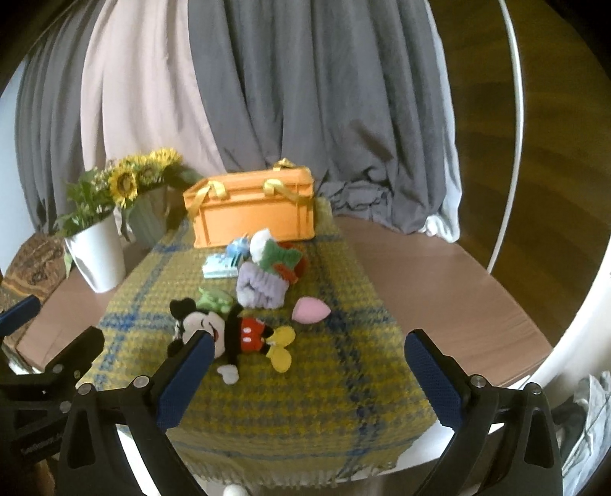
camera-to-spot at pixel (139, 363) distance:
244 millimeters
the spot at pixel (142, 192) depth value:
450 millimeters
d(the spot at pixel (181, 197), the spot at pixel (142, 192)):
209 millimeters
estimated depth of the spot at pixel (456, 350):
270 millimeters
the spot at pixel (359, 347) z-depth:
283 millimeters
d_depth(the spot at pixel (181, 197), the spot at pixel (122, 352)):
402 millimeters
